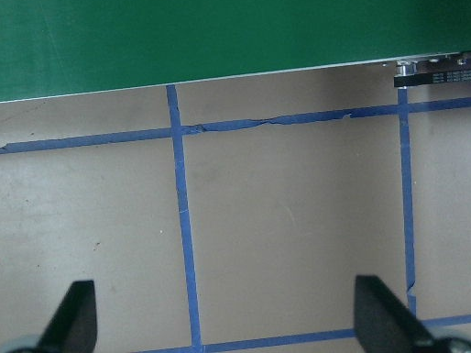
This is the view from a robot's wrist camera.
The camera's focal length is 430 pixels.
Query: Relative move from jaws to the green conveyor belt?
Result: Expressed in the hand's own frame, the displacement to the green conveyor belt is 123 millimetres left, 143 millimetres up and 213 millimetres forward.
